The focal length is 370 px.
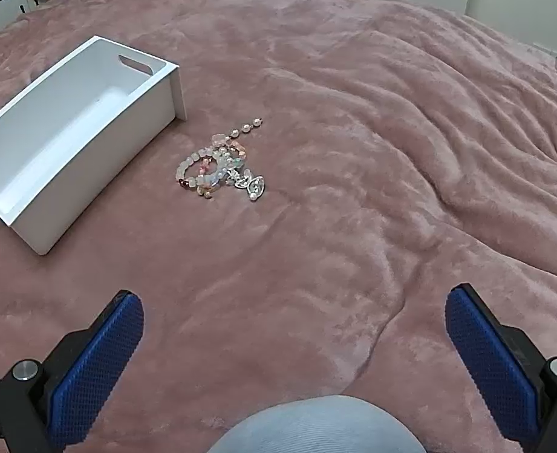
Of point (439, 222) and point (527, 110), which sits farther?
point (527, 110)

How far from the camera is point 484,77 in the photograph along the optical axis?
510 millimetres

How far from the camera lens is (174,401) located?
0.965 ft

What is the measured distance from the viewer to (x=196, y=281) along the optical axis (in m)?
0.363

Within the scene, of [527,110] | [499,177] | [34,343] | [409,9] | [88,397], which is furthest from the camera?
[409,9]

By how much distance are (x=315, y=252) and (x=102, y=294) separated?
0.758 ft

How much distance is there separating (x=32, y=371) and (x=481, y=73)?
664mm

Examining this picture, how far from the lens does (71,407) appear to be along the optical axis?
69 mm

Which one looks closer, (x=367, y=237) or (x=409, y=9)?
(x=367, y=237)

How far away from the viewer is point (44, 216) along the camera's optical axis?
360mm

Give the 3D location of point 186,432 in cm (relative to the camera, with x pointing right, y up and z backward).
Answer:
(-7.9, -17.8, -27.7)

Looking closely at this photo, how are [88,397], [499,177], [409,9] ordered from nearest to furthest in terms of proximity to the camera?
[88,397] → [499,177] → [409,9]

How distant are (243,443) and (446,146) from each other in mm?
414

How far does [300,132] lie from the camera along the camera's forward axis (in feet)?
1.556

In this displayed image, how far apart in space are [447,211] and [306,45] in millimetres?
415

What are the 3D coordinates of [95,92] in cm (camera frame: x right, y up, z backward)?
(-30.3, 21.0, -52.8)

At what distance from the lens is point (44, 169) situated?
0.463m

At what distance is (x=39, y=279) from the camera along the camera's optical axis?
0.375 meters

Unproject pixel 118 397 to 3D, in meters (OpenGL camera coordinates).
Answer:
(-0.149, -0.163, -0.299)

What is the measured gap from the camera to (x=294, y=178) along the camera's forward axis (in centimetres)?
42.9

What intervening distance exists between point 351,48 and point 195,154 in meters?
0.345

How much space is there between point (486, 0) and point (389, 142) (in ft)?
3.466

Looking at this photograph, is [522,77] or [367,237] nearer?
[367,237]
